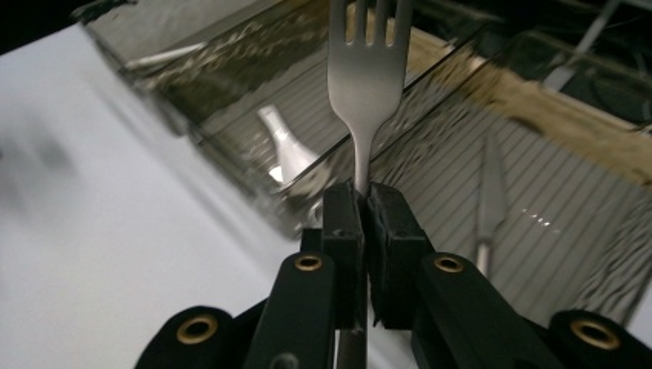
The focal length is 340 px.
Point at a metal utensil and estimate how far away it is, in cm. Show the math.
Position in the image: (492, 206)
Endpoints: (480, 203), (506, 205)
Size in the image = √((506 - 480)² + (205 - 203)²) = 26 px
True size ≈ 2.1 cm
Distance from the camera = focal length · true size / size in the image = 340 · 2.1 / 26 = 27.5 cm
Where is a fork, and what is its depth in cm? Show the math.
Position in the image: (365, 63)
Endpoints: (329, 95), (400, 98)
Size in the image = √((400 - 329)² + (98 - 95)²) = 71 px
True size ≈ 1.8 cm
Distance from the camera = focal length · true size / size in the image = 340 · 1.8 / 71 = 8.6 cm
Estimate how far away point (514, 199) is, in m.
0.28
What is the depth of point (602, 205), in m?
0.27
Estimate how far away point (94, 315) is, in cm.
24.5
